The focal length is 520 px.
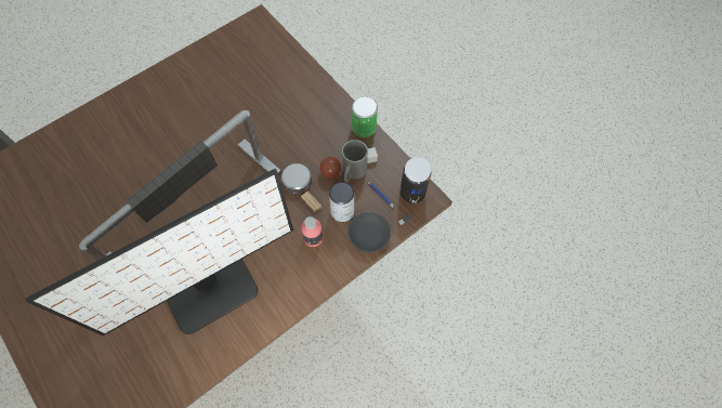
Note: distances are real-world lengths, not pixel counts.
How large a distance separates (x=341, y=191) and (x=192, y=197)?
45.0 centimetres

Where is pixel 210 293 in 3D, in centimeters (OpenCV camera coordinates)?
(-39.5, 23.5, 134.7)

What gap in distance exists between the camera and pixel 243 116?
1.311 m

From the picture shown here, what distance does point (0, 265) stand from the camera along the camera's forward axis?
1382mm

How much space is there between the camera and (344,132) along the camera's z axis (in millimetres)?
1575

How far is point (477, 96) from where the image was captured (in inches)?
97.16

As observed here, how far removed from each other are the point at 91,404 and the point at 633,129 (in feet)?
7.792

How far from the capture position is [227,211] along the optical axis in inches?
42.46

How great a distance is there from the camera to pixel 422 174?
1354 mm

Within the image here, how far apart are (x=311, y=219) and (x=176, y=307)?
0.418m

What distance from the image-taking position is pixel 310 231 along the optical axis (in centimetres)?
133.7

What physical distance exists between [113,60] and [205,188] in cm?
146.4

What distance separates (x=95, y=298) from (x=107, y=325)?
161 mm

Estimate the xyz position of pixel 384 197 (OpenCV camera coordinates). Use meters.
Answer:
(0.067, -0.019, 1.474)

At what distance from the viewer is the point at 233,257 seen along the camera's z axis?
127.3 centimetres

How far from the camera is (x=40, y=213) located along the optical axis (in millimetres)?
1448

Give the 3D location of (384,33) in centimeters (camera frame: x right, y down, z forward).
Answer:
(11.9, -86.3, 262.9)
